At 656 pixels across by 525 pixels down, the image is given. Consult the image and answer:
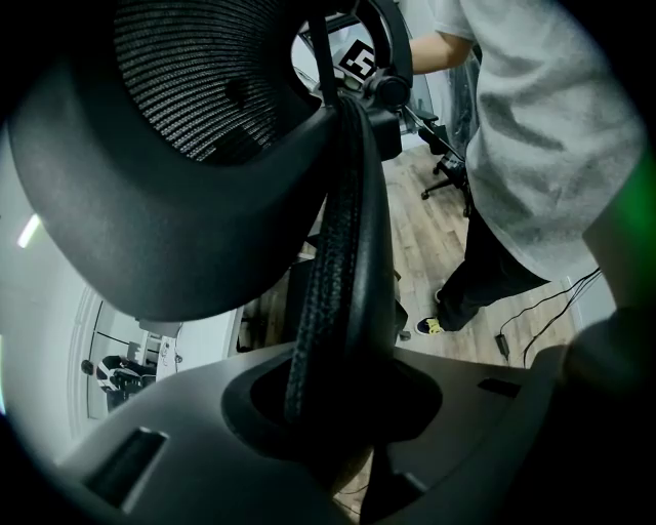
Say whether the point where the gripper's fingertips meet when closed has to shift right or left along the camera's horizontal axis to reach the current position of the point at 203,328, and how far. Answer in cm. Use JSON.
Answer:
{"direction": "left", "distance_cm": 55.4}

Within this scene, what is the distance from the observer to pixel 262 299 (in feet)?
5.251

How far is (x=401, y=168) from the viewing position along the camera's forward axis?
1.482 metres

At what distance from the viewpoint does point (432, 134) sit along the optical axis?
2.411 ft

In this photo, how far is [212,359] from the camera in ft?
1.432

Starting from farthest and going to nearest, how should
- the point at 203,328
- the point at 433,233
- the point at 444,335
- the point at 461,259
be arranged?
the point at 433,233 > the point at 461,259 > the point at 444,335 > the point at 203,328

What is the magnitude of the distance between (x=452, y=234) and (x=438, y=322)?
0.658 meters

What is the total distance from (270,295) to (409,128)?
2887 millimetres

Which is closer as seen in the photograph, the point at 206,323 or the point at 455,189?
the point at 206,323

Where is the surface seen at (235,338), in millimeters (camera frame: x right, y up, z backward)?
(-350, -284, -505)

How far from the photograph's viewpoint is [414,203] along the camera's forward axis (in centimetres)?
121.6

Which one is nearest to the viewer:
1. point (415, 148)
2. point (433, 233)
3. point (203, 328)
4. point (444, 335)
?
point (203, 328)

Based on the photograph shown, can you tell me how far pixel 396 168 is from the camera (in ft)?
4.990

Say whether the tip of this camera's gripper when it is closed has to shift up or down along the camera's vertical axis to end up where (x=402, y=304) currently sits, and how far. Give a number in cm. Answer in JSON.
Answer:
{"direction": "down", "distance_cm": 20.8}

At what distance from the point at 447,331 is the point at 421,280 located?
0.362 metres

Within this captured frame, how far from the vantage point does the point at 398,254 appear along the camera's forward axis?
1102 mm

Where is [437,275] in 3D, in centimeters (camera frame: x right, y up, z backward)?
(72.8, -7.3, -90.2)

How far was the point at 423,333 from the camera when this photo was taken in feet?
2.549

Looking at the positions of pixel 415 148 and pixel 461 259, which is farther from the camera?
pixel 415 148

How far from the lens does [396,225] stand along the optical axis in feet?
3.995

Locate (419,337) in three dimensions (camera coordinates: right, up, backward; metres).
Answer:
(0.555, -0.443, -0.801)

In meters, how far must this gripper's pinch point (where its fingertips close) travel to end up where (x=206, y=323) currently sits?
0.724

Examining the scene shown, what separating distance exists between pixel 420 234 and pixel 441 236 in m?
0.155

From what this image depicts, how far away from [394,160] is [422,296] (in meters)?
1.657

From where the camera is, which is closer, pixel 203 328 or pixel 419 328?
pixel 203 328

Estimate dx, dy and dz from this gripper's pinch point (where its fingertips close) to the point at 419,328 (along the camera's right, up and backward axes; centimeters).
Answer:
(53.8, -32.8, -69.0)

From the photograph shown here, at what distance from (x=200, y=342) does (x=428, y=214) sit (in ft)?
5.500
